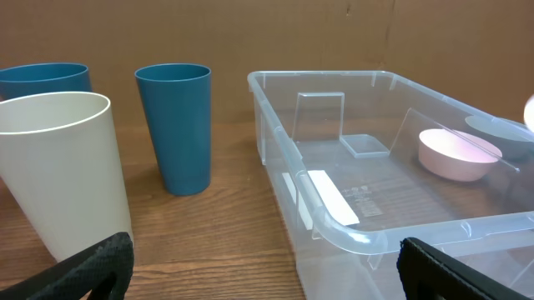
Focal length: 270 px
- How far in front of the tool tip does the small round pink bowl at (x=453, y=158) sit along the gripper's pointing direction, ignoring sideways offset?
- Approx. 25.8 cm.
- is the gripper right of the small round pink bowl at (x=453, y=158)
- Nope.
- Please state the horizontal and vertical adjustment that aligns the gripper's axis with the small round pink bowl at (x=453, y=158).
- Right by 25.6 cm / down by 10.1 cm.
